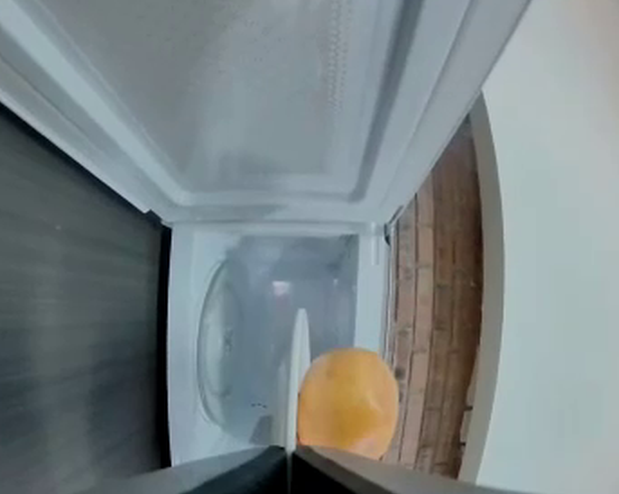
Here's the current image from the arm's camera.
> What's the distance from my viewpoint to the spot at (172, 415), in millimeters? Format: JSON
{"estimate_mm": 241}
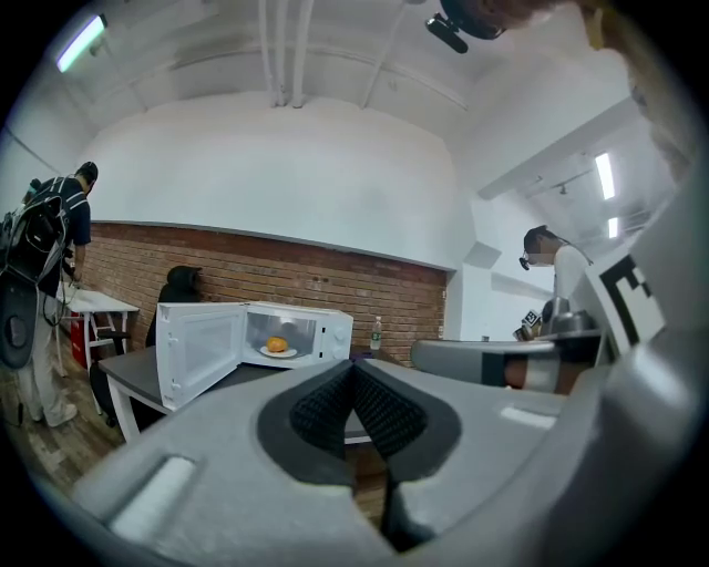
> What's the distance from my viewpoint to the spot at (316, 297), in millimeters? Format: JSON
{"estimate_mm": 1125}
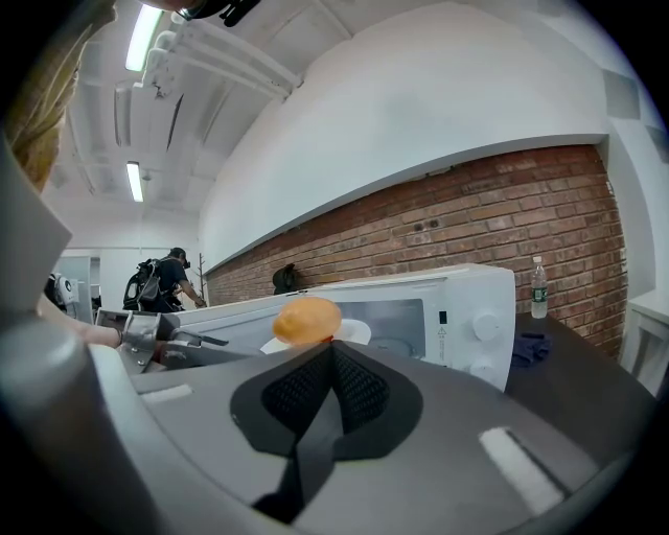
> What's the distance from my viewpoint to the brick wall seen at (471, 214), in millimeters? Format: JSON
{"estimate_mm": 525}
